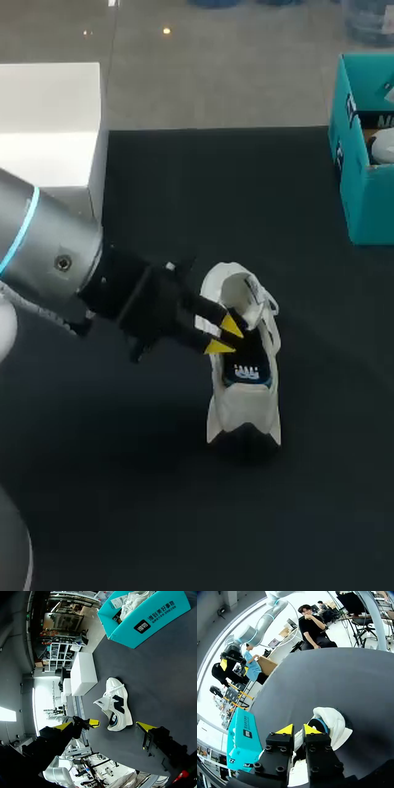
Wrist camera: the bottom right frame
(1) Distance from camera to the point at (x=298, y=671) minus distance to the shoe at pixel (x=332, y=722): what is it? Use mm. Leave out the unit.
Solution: 390
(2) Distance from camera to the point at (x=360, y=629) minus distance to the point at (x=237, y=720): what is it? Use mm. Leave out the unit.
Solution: 804
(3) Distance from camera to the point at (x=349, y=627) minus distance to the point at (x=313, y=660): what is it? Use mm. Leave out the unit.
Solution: 1213
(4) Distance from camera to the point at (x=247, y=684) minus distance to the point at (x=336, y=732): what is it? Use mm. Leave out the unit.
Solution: 2162
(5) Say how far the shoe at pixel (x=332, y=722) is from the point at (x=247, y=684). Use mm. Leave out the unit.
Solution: 2638
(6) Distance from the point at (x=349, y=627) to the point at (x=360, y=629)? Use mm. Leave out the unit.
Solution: 615
